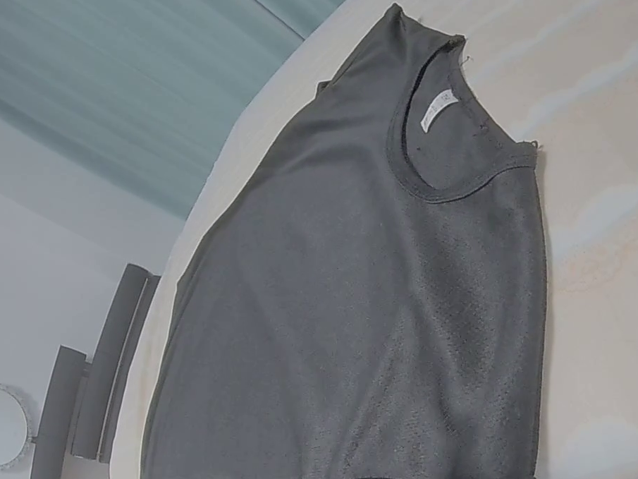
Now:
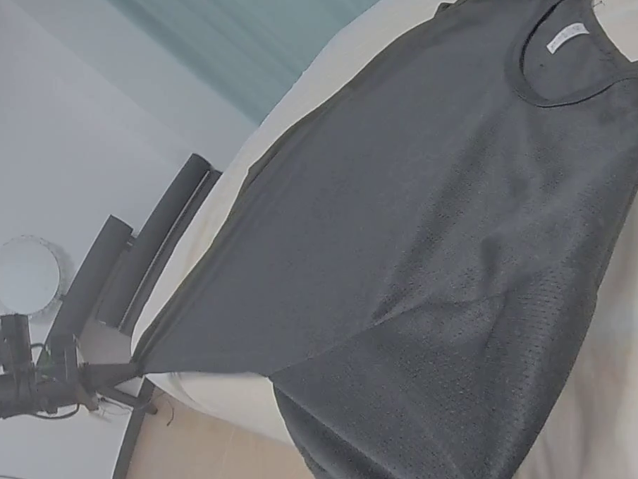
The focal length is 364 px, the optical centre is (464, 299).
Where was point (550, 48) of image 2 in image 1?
[423, 125]
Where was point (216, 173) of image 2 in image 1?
[154, 279]
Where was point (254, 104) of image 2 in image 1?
[178, 201]
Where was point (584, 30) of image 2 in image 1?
[454, 98]
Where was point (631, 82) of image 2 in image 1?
[513, 174]
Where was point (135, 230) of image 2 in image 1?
[88, 355]
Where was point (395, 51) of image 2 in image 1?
[283, 147]
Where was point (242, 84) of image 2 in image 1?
[161, 184]
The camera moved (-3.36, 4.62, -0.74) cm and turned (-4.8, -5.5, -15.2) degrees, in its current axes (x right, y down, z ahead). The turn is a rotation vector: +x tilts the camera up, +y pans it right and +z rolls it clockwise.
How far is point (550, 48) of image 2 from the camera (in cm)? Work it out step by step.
Same point in image 1: (423, 125)
Lens distortion: too large to triangulate
Depth by eye ≈ 21.0 cm
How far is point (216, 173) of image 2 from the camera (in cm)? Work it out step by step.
Same point in image 1: (154, 279)
Lens distortion: too large to triangulate
Depth by eye ≈ 202.8 cm
